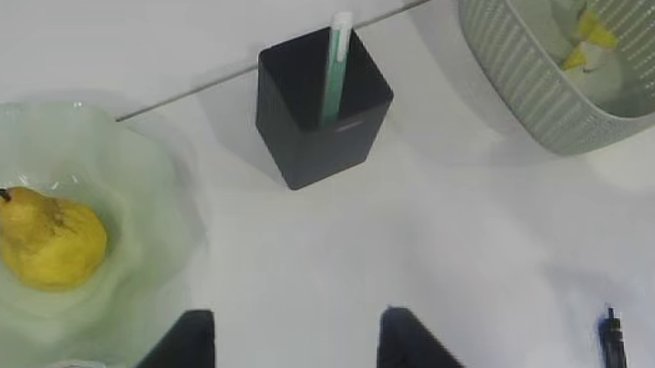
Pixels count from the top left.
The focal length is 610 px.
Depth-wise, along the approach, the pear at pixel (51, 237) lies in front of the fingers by 26.8 centimetres.
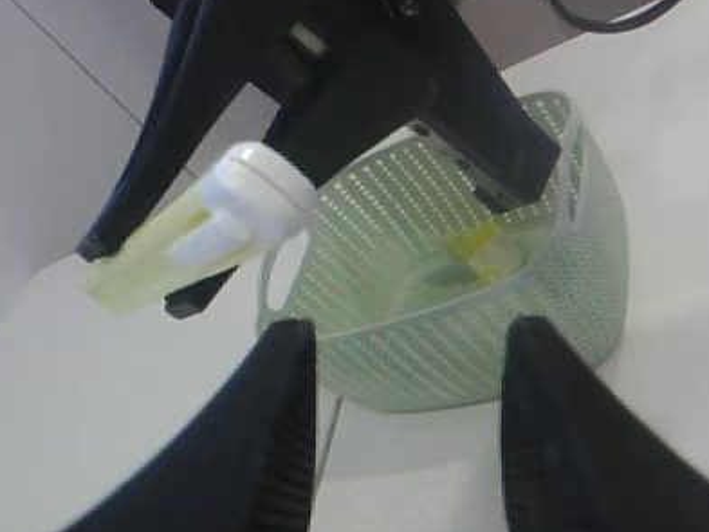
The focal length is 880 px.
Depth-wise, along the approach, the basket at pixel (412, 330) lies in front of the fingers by 28.1 centimetres.
